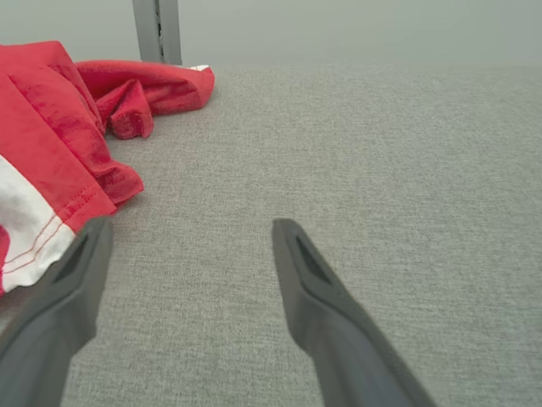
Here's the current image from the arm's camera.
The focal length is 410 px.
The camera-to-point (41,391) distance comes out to 6.1 centimetres.
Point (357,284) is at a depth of 20.7 centimetres.
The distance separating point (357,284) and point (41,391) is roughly 16.5 centimetres.
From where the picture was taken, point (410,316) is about 19.8 centimetres away.
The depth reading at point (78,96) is 20.2 centimetres.
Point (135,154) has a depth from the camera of 26.8 centimetres.
